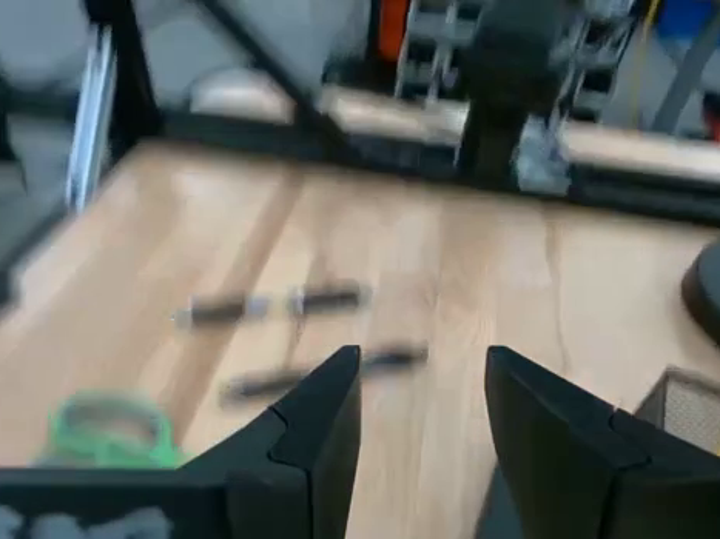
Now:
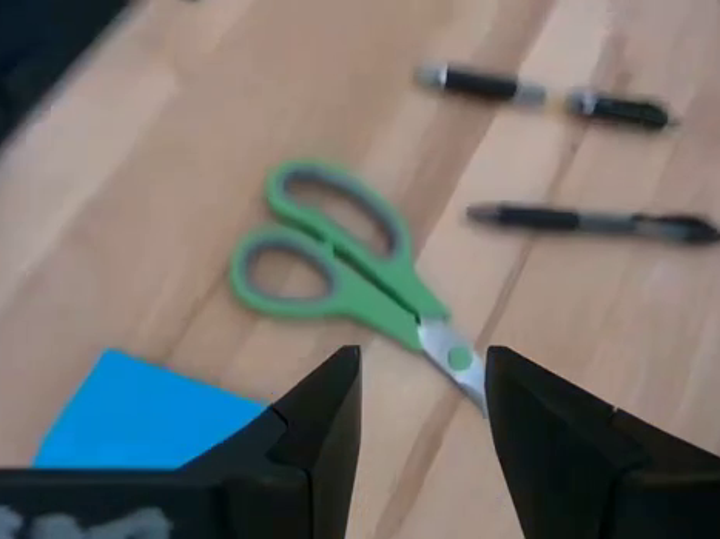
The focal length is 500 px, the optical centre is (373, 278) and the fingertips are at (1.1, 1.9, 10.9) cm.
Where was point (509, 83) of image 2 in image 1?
[240, 303]
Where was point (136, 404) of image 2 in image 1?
out of view
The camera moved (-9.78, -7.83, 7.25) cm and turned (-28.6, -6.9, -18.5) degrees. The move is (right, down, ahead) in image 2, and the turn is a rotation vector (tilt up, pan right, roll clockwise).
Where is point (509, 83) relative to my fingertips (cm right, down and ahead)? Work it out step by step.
Same point in image 1: (240, 303)
Lens distortion: small
With the camera's turn undone = (240, 303) rotated by (28.6, 6.9, 18.5) degrees = (333, 4)
Shift in x = 333 - 509 = -176 px
Pixels from centre = 333 - 373 = -40 px
Depth = (focal length · move right - pixels from centre · move ahead) / shift = (500 · (-9.78) - (-40) · 7.25) / (-176) = (-4890 - (-290)) / (-176) = -4600 / (-176) = 26.1 cm
Right of the camera = (x - centre x) · depth / focal length = (509 - 373) · 26.1 / 500 = 7.1 cm
Down from the camera = (y - centre y) · depth / focal length = (83 - 278) · 26.1 / 500 = -10.2 cm
From the fingertips = (right, down, depth) - fingertips = (7.1, -10.2, 26.1) - (1.1, 1.9, 10.9) = (6.0, -12.1, 15.2) cm
Would closing now pinch that exact spot? no
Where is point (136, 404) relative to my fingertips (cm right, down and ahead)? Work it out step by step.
Same point in image 1: out of view, so can't triangulate
Depth by eye ≈ 19.1 cm
Right of the camera = (x - centre x) · depth / focal length = (136 - 373) · 19.1 / 500 = -9.1 cm
Down from the camera = (y - centre y) · depth / focal length = (404 - 278) · 19.1 / 500 = 4.8 cm
From the fingertips = (right, down, depth) - fingertips = (-9.1, 4.8, 19.1) - (1.1, 1.9, 10.9) = (-10.2, 2.9, 8.2) cm
Would closing now pinch that exact spot? no
